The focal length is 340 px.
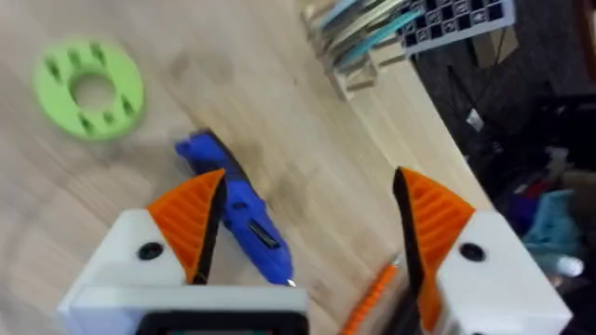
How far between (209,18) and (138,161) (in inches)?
6.98

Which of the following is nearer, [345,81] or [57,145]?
[57,145]

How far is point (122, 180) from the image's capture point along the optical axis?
35.6cm

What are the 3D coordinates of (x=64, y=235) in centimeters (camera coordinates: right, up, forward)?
(-23.4, -7.3, 33.6)

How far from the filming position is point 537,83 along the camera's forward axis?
95.98 inches

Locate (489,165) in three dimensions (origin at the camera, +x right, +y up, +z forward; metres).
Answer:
(1.227, -0.017, 2.237)

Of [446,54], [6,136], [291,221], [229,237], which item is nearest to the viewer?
[6,136]

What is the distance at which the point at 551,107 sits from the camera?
2369mm

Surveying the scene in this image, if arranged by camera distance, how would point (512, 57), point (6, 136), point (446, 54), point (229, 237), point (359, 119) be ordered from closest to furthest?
point (6, 136), point (229, 237), point (359, 119), point (446, 54), point (512, 57)

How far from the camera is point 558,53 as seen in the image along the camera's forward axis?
2.536m

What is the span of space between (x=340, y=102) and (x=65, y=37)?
1.050 ft

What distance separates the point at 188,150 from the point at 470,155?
6.996 ft

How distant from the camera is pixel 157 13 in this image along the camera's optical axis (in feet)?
1.171

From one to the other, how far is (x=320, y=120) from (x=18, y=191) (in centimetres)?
33.6

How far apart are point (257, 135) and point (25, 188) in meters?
0.236

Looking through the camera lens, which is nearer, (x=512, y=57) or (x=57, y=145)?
(x=57, y=145)

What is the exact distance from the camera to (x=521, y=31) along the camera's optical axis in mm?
2285

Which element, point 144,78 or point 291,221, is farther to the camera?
point 291,221

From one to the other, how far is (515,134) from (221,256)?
251.1cm

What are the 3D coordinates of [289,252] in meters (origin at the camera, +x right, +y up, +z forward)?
(-0.016, -0.112, 0.421)

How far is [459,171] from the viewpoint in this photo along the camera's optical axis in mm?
612

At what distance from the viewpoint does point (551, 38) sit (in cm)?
247.5

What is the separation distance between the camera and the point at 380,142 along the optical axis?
1.703ft
